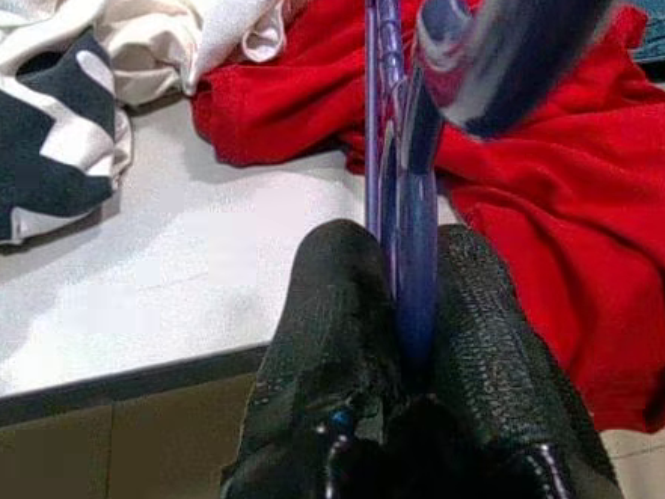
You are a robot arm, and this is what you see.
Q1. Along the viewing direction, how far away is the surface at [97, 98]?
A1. 30.3 cm

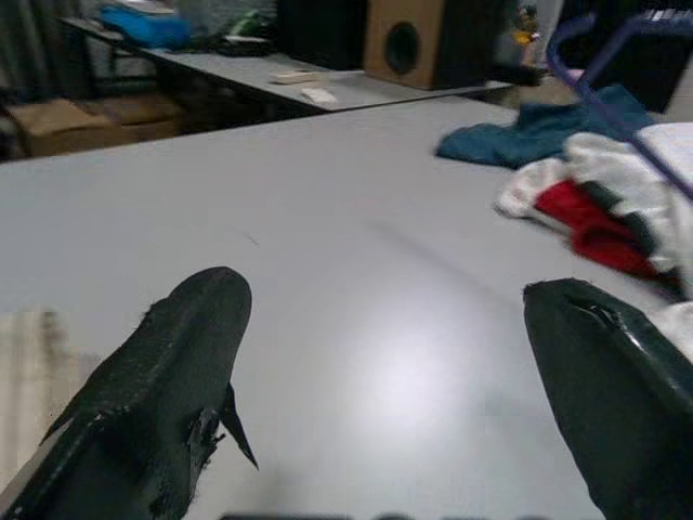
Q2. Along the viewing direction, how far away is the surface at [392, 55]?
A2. 104.0 cm

